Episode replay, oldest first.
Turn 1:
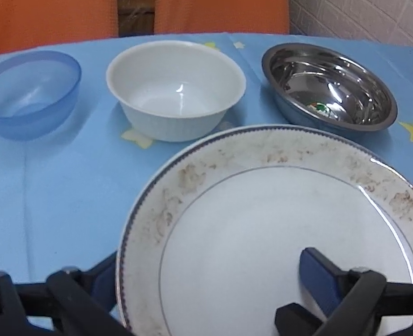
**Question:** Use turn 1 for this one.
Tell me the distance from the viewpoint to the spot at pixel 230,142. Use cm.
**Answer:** It's roughly 17.1 centimeters from the lens.

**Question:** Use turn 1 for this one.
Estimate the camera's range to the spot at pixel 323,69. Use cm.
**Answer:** 33.6 centimeters.

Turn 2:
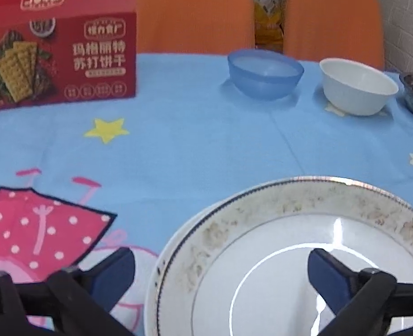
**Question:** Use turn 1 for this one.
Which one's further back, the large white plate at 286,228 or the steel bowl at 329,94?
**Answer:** I think the steel bowl.

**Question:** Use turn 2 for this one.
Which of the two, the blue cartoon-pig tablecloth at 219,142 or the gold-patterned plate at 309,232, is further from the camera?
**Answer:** The blue cartoon-pig tablecloth, I'd say.

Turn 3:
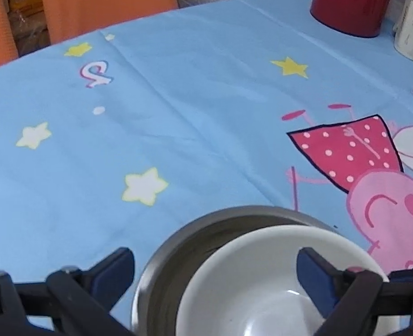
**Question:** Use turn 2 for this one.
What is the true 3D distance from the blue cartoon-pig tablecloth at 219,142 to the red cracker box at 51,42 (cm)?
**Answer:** Somewhere around 22.3 centimeters.

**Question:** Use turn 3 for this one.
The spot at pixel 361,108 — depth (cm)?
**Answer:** 35.8 centimeters, roughly.

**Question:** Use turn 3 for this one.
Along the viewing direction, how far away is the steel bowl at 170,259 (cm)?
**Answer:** Around 18.2 centimeters.

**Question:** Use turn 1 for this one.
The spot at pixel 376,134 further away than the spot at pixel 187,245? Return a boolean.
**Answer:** true

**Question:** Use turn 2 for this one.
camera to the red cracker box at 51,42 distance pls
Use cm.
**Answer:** Maybe 33.0 centimeters.

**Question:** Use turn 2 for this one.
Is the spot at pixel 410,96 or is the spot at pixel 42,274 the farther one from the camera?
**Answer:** The spot at pixel 410,96 is deeper.

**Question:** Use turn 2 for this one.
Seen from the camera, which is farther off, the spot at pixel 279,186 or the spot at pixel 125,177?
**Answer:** The spot at pixel 125,177, I'd say.

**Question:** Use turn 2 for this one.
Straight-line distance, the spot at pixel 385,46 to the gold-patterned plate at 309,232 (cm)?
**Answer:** It's about 125.3 centimeters.

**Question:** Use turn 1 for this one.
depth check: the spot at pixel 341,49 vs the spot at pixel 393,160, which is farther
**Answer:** the spot at pixel 341,49

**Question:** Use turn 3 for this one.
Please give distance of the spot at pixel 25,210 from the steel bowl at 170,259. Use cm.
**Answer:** 14.4 centimeters

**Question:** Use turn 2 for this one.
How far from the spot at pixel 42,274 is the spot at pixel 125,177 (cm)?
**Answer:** 11.4 centimeters

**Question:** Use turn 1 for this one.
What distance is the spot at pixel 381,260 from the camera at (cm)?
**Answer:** About 15.7 centimeters from the camera.

